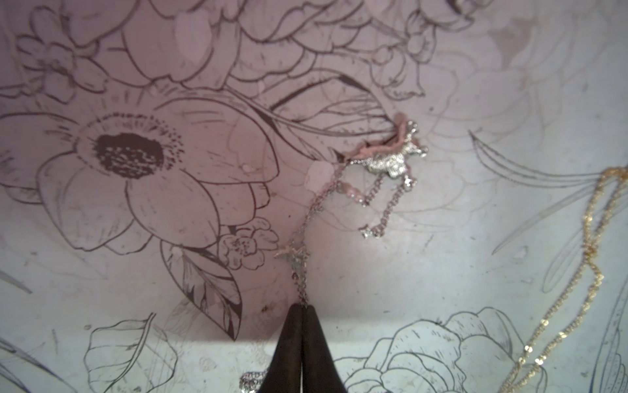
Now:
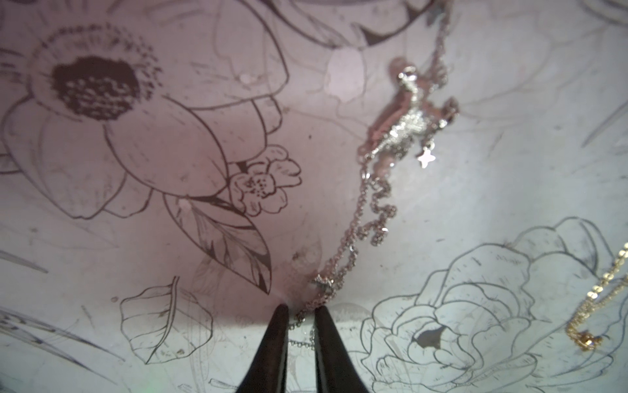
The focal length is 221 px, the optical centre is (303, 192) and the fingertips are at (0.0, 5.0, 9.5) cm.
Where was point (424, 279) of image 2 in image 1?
[372, 344]
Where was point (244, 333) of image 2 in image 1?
[205, 377]
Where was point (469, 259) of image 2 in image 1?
[409, 331]
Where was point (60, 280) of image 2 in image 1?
[40, 302]
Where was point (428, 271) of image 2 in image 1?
[376, 337]
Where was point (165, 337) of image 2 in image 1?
[126, 372]
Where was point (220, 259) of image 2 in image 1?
[197, 303]
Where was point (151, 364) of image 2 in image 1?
out of view
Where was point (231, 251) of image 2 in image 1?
[208, 296]
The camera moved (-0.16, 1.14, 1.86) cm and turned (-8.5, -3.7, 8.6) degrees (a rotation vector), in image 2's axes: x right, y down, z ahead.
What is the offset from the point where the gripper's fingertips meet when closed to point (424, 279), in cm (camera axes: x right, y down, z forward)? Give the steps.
Match in image 1: (372, 344)
Lens distortion: small
Without the rotation = (372, 344) rotated by (8.5, 3.7, -8.6) degrees = (400, 291)
Parallax in x = 400 − 424 = -24 px
Pixels from centre = 400 − 303 = 97 px
Depth = (focal length × move right − pixels from centre × move ahead) ÷ parallax = (221 × (-0.16) − 97 × 1.86) ÷ (-24) = (-35.36 − 180.42) ÷ (-24) = -215.78 ÷ (-24) = 9.0 cm
Right of the camera ≈ 4.9 cm
Down from the camera ≈ 3.3 cm
Offset = (right, down, depth) − fingertips = (4.9, 3.3, 9.0) − (0.0, 5.0, 9.5) = (4.9, -1.7, -0.5) cm
Between the fingers? maybe
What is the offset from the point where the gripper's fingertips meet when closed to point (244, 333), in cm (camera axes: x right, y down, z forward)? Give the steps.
Match in image 1: (205, 377)
Lens distortion: small
Without the rotation = (205, 377) rotated by (8.5, 3.7, -8.6) degrees = (253, 334)
Parallax in x = 253 − 244 = 9 px, too small to triangulate
Depth ≈ 10.1 cm
Right of the camera ≈ -2.7 cm
Down from the camera ≈ 6.0 cm
Offset = (right, down, depth) − fingertips = (-2.7, 6.0, 10.1) − (0.0, 5.0, 9.5) = (-2.7, 1.0, 0.6) cm
Between the fingers? maybe
